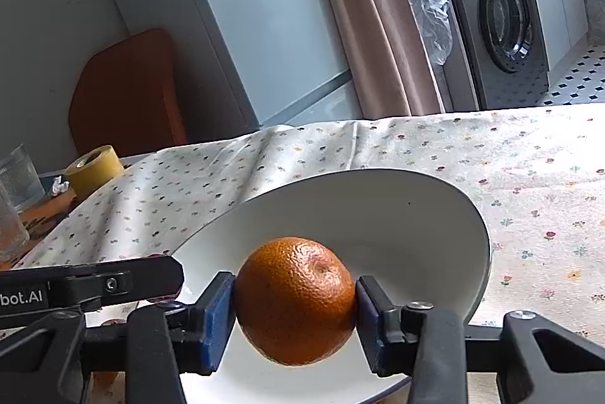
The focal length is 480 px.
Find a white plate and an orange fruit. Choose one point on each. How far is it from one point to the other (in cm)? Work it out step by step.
White plate: at (437, 221), depth ≈ 26.7 cm
Orange fruit: at (295, 299), depth ≈ 12.0 cm
Gap in the image plane ≈ 8.2 cm
Depth gap = 26.7 - 12.0 = 14.7 cm
Straight-line distance = √(gap in the image plane² + depth gap²) = √(8.2² + 14.7²) = 16.8 cm
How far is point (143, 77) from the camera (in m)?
1.16
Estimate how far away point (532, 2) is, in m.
1.75
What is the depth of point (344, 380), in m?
0.21
